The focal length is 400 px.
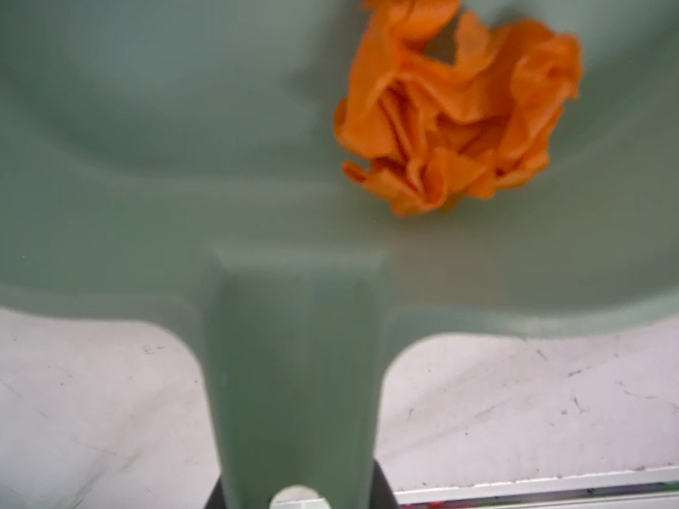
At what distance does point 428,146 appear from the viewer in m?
0.066

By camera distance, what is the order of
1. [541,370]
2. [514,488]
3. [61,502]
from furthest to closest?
[61,502] > [514,488] > [541,370]

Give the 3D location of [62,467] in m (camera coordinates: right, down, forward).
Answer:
(-0.120, 0.086, 0.161)

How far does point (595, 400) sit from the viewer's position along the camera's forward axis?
0.130m

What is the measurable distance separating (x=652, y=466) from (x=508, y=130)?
0.472 feet

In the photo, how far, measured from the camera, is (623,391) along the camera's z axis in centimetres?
12.8

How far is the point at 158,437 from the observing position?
0.147 meters

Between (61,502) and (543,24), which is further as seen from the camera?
(61,502)

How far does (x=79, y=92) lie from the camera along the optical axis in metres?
0.076

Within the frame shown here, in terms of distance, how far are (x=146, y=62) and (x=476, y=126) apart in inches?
2.47

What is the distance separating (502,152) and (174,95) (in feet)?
0.204

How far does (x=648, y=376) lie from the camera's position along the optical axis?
0.409ft

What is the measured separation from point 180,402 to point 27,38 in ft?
0.360

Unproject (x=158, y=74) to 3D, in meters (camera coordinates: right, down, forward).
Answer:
(-0.036, -0.034, 0.076)

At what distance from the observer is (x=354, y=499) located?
0.074m

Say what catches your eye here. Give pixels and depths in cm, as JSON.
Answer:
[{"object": "pale green dustpan", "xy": [115, 92], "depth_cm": 7.7}, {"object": "orange wads", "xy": [453, 117], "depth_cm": 6.5}]

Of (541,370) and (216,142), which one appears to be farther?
(541,370)

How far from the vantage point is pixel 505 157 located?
65mm
